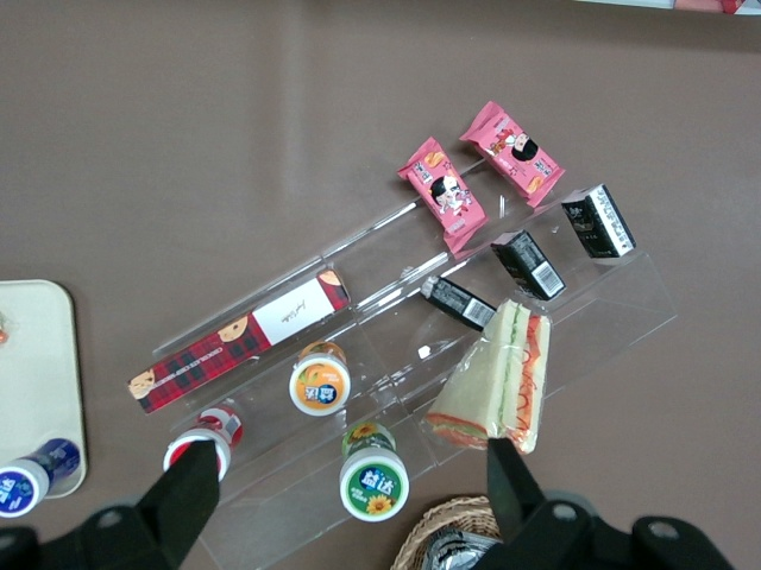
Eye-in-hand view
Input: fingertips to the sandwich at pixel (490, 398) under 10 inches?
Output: Yes.
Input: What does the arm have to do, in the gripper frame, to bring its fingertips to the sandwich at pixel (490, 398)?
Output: Right: 3.5 inches, down: 2.3 inches, forward: 7.6 inches.
